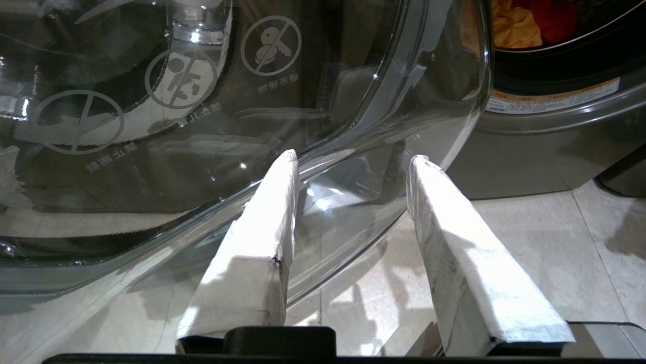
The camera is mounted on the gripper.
Q: How far would I have to move to get from the spot at x=556, y=302 to the spot at x=521, y=224 in a straight line?
Options: 19.2 centimeters | 8.3 centimeters | 5.5 centimeters | 12.6 centimeters
A: 19.2 centimeters
Q: How far would I have to move to get from the spot at x=596, y=334 to the spot at x=594, y=253 in a straight line?
Options: 13.6 centimeters | 20.6 centimeters
A: 20.6 centimeters
Q: How far would I have to move to get from the spot at x=612, y=138 to the spot at x=615, y=208 in a straight line?
Options: 57.1 centimeters | 31.8 centimeters | 102.8 centimeters
A: 31.8 centimeters
Q: How far away from the viewer does the spot at x=594, y=253 sit?
Options: 298.2 centimeters | 156.7 centimeters | 82.4 centimeters
A: 82.4 centimeters
Q: how far away is the spot at x=596, y=334 from the camera in this shot
Options: 216.2 centimeters | 71.6 centimeters | 375.7 centimeters | 124.4 centimeters
A: 71.6 centimeters
Q: Which of the spot at x=521, y=224 and the spot at x=612, y=138 is the camera farther from?
Options: the spot at x=521, y=224 | the spot at x=612, y=138
A: the spot at x=521, y=224
